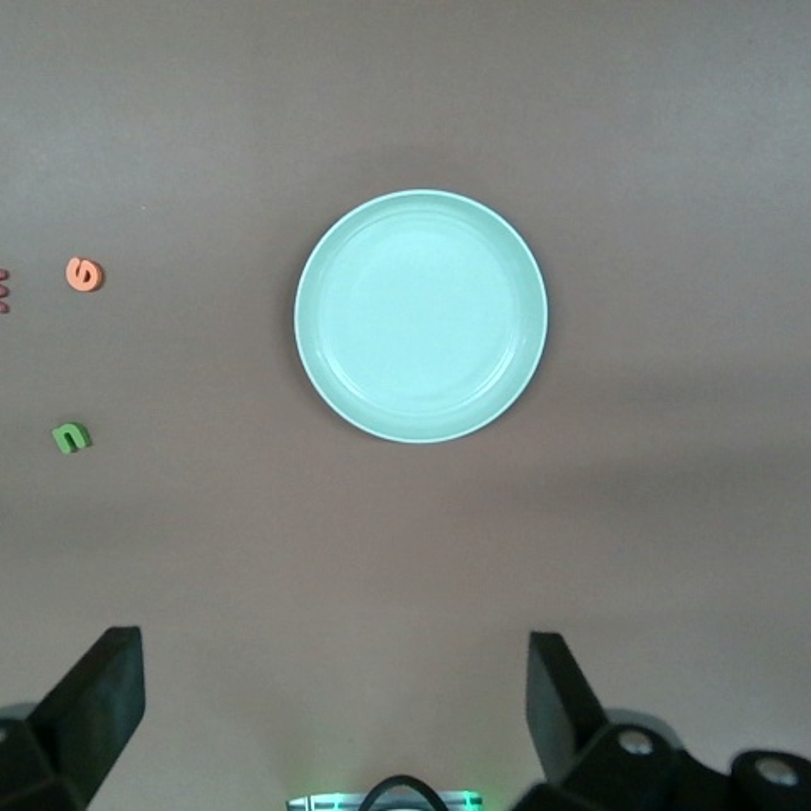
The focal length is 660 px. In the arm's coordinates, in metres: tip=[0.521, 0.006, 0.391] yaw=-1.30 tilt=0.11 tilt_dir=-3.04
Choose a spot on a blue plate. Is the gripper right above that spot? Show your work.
Blue plate: pixel (423, 308)
Going straight down, the gripper lands at: (374, 376)
Gap right in the image ≈ 0.040 m
Gap up in the image ≈ 0.055 m
Image right, in the arm's axes = (cos(yaw), sin(yaw)) = (cos(-1.30), sin(-1.30)) = (0.267, -0.964)
Image up, in the arm's axes = (-sin(yaw), cos(yaw)) = (0.964, 0.267)
Move = gap right × image right + gap up × image up = 0.040 × (0.267, -0.964) + 0.055 × (0.964, 0.267) = (0.064, -0.024) m
Goal = tip + move = (0.521, 0.006) + (0.064, -0.024) = (0.585, -0.018) m
Distance to move = √(0.064² + (-0.024)²) = 0.068 m
Lined up (within 0.02 m)? 0.068 ≥ 0.02, so no
